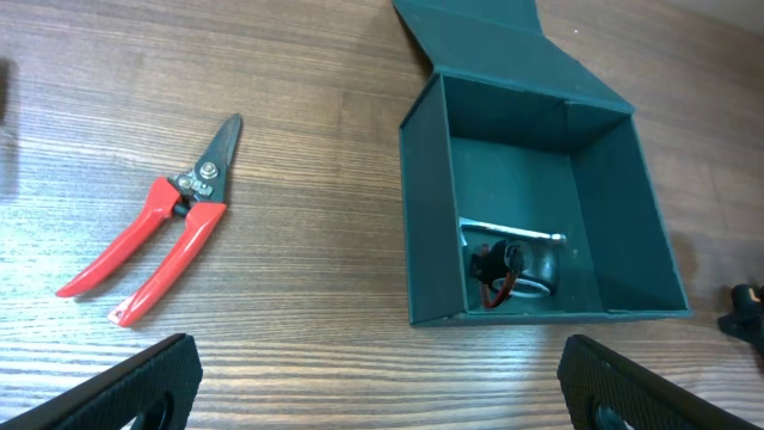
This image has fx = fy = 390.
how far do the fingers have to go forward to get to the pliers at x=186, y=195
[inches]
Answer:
7.0 inches
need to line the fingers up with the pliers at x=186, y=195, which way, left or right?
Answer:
left
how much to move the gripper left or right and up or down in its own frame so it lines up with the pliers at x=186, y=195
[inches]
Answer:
left by 5.4 inches, then down by 1.3 inches
